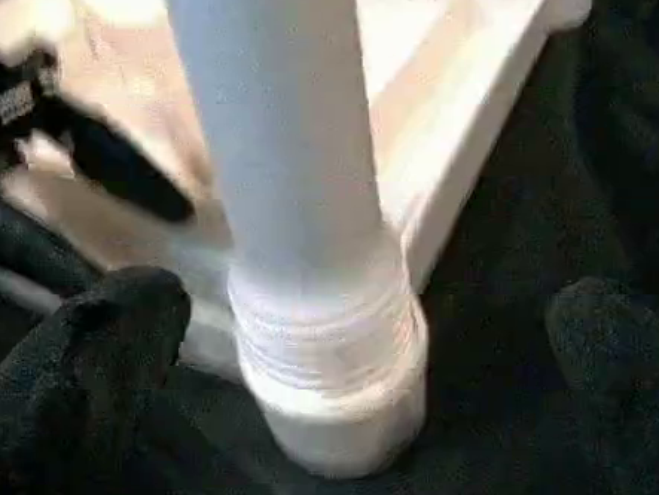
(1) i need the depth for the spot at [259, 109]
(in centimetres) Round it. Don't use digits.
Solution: twelve centimetres
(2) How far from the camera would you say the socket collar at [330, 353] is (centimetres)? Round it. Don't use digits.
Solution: fifteen centimetres
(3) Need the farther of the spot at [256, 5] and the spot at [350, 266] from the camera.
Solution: the spot at [350, 266]
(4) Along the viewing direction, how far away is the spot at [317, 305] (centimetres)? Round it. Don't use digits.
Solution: fifteen centimetres
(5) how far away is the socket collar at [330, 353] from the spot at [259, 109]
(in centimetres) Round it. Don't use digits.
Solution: seven centimetres
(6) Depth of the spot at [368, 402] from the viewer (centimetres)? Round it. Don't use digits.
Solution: sixteen centimetres
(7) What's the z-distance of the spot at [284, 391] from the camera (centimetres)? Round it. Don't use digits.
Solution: sixteen centimetres
